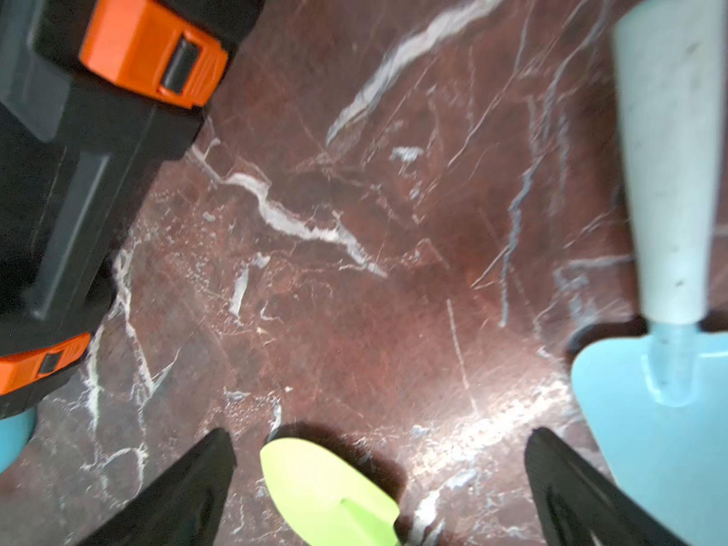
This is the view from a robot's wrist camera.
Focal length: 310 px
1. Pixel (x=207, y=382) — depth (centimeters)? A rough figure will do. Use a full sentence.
Pixel (x=207, y=382) is at a depth of 23 centimetres.
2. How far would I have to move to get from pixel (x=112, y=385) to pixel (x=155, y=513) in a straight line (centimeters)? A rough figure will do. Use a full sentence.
Between pixel (x=112, y=385) and pixel (x=155, y=513), the distance is 27 centimetres.
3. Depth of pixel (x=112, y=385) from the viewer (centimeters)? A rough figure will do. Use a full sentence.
Seen from the camera, pixel (x=112, y=385) lies at a depth of 27 centimetres.
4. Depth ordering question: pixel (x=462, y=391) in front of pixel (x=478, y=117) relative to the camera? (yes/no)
no
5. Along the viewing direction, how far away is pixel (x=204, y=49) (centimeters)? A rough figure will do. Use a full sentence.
Seen from the camera, pixel (x=204, y=49) lies at a depth of 15 centimetres.
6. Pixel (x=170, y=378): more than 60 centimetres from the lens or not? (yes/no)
no
